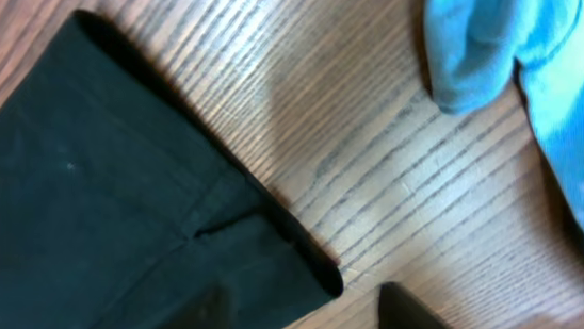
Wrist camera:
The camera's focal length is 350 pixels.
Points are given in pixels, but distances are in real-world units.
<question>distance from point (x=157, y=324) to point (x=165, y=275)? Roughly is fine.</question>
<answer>0.04 m.</answer>
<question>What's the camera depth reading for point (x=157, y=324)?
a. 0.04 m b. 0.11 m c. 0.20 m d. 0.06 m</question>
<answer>c. 0.20 m</answer>
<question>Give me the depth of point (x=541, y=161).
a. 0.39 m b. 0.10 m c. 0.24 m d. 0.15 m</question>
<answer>d. 0.15 m</answer>
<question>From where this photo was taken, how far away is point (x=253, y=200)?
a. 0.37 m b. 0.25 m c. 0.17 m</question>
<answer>c. 0.17 m</answer>
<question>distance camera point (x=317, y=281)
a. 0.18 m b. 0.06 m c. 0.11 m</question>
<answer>a. 0.18 m</answer>
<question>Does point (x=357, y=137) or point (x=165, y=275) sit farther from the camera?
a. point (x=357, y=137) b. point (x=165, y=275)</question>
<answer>b. point (x=165, y=275)</answer>
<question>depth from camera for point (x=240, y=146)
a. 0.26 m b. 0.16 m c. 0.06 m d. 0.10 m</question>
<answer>b. 0.16 m</answer>
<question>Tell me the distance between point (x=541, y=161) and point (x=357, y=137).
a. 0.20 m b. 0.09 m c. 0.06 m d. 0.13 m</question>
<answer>b. 0.09 m</answer>
